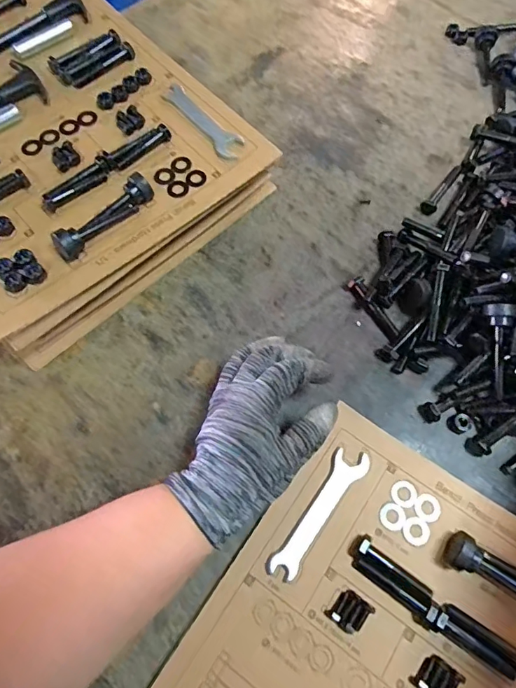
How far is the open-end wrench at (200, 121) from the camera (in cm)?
47.7
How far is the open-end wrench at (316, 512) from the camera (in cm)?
37.6
